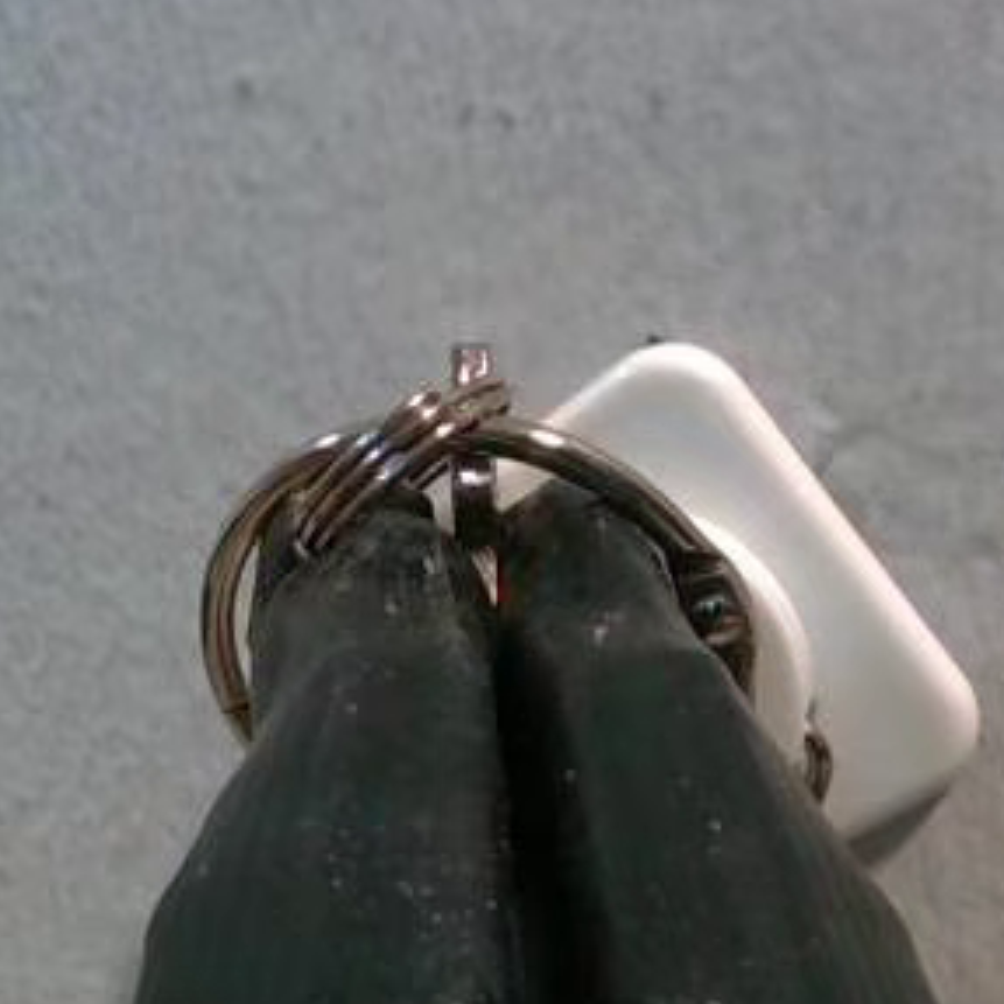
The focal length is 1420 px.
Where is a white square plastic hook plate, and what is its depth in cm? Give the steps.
Pixel: (848, 652)
Edges: (623, 362), (936, 801)
Span in pixels = sqrt((936 - 623)^2 + (801 - 362)^2) = 539 px
Actual span ≈ 4.1 cm
Depth = focal length * actual span / span in pixels = 1420 * 4.1 / 539 = 10.8 cm
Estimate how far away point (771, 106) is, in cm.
10.2
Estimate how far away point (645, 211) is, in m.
0.11
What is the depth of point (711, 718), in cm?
8.2
